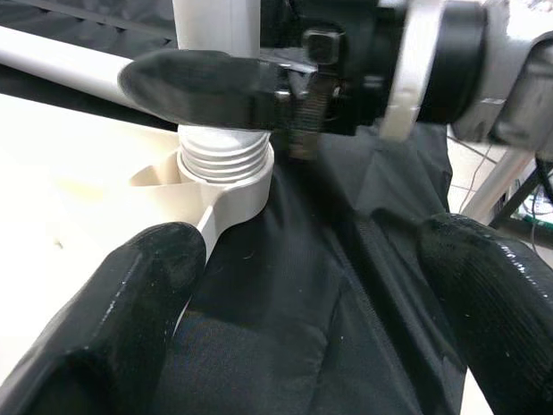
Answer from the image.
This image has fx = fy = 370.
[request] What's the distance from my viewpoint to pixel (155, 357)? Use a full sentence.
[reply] Seen from the camera, pixel (155, 357) lies at a depth of 2.8 inches.
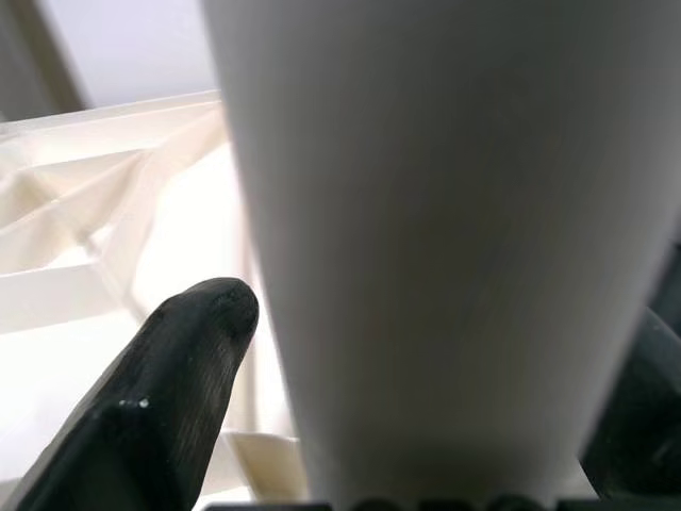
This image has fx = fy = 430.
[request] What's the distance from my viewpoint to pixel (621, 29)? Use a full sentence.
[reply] Seen from the camera, pixel (621, 29) lies at a depth of 2.8 inches.
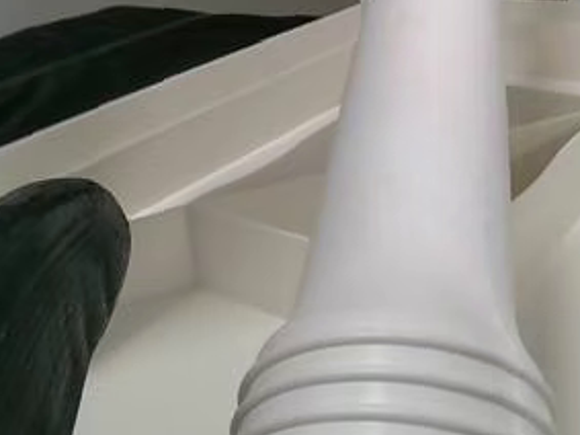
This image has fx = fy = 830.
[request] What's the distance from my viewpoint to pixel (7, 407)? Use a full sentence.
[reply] Seen from the camera, pixel (7, 407) lies at a depth of 2.7 inches.
